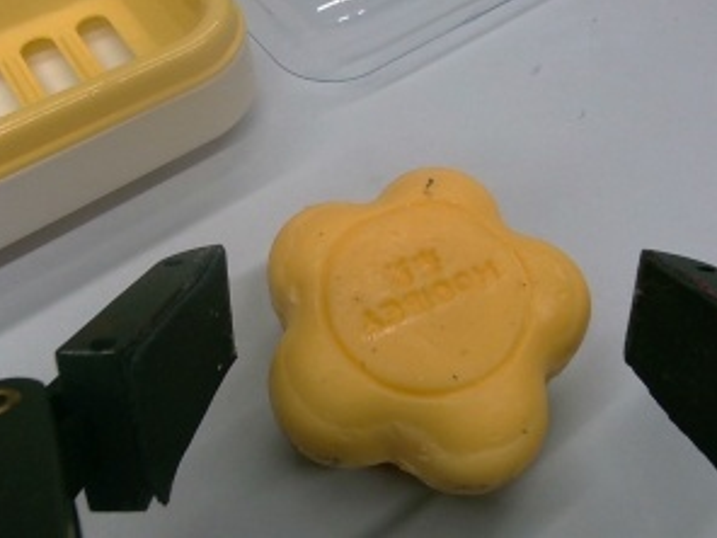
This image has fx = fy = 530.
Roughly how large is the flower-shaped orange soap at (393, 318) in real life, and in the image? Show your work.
True span ≈ 5.8 cm
Opposite edges: (272, 292), (570, 357)
Span in the image = √((570 - 272)² + (357 - 292)²) = 305 px
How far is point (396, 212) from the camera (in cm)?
10.3
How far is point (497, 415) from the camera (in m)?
0.086
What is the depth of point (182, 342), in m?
0.075
